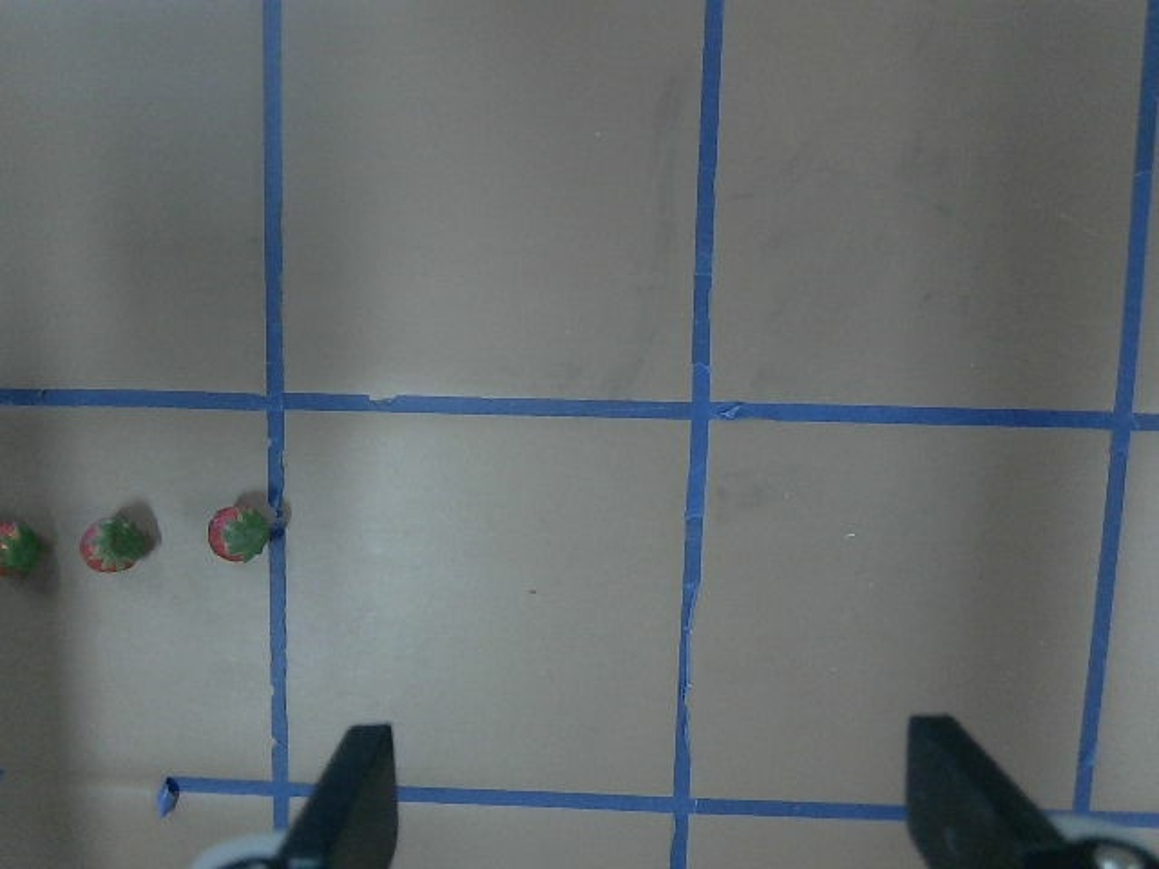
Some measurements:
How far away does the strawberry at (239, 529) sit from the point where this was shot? Close to 18.2 inches.
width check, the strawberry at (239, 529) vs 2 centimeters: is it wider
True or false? true
